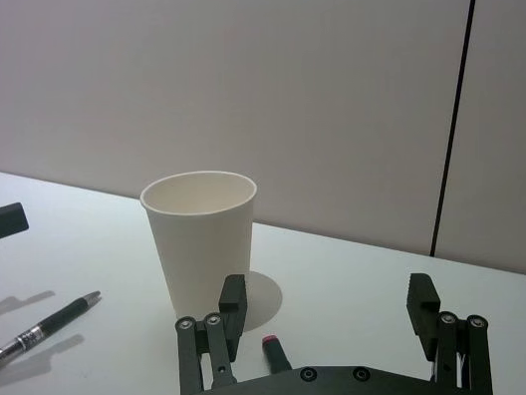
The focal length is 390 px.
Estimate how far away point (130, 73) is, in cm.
49.7
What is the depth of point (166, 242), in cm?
28.4
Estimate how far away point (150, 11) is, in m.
0.452
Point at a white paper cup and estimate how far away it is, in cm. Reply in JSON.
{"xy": [175, 201], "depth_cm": 33.5}
